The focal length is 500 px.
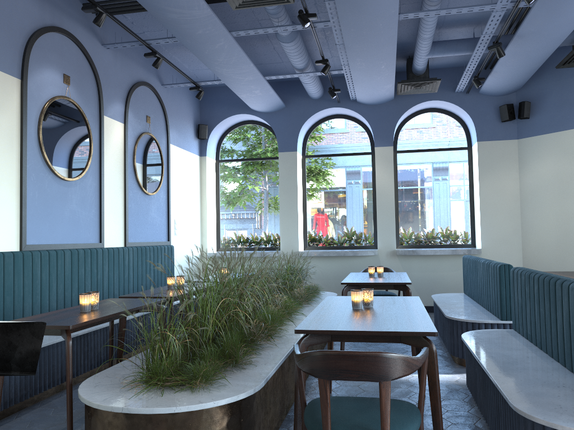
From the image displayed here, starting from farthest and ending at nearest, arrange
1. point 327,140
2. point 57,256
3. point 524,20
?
point 327,140 → point 524,20 → point 57,256

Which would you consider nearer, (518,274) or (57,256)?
(518,274)

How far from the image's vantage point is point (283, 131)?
27.8ft

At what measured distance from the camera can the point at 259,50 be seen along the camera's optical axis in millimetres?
7067

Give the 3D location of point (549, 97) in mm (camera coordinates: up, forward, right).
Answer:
(1728, 7313, 3855)

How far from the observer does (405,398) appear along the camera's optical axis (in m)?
3.73

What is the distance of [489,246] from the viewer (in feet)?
25.4

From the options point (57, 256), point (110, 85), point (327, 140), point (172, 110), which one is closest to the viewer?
point (57, 256)

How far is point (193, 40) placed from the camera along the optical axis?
5383mm

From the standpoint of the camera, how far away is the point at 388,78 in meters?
6.93

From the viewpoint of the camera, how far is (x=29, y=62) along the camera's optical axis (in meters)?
4.56

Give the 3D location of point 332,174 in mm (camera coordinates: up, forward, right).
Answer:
(716, 8762, 805)

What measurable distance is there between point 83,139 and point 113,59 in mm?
1258

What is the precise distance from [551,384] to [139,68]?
599 centimetres

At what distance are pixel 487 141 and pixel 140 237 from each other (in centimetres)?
543

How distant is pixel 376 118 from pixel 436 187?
5.09 feet

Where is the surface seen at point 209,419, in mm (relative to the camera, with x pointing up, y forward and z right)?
(-948, 2301, -357)

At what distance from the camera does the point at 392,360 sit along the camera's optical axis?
186 cm

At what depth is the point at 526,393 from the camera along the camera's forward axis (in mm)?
2380

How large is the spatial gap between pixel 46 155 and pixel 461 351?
4.29 metres

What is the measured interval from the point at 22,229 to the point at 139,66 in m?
3.10

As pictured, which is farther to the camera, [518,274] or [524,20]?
[524,20]

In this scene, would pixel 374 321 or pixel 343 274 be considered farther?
pixel 343 274
